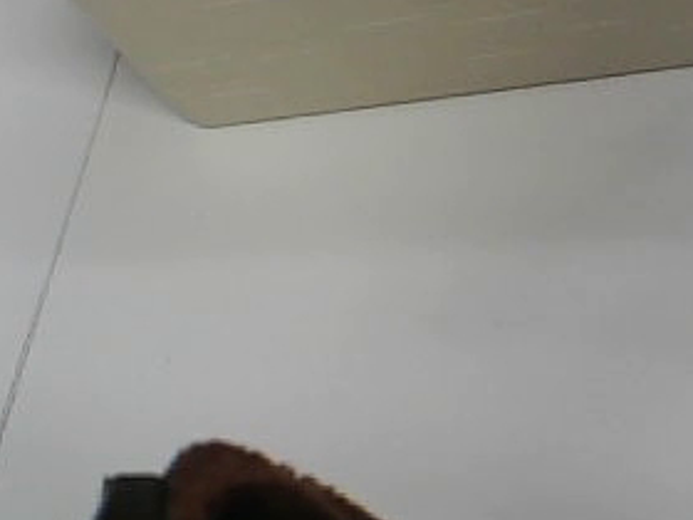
### From the camera, how far is pixel (x=214, y=491)?
11.0 cm

### How far does the camera sit from pixel (x=191, y=35)?
60.7 cm

### So how far away from us is pixel (x=127, y=360) in this picture?
64.9 cm

### What is the depth value of pixel (x=196, y=63)?
63.0 cm

